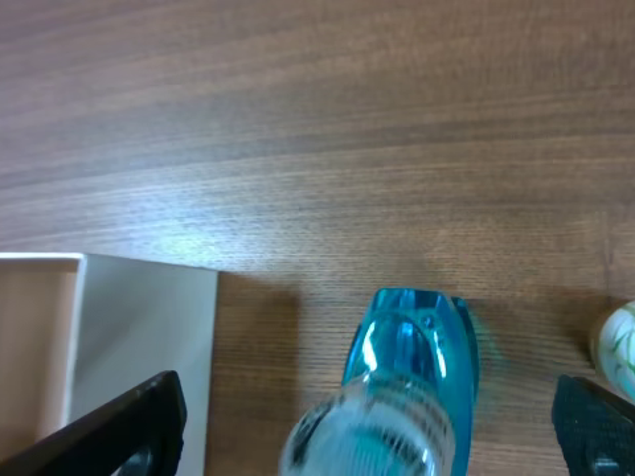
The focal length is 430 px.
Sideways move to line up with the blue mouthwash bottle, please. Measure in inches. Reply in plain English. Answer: Roughly 0.1 in to the right for the blue mouthwash bottle.
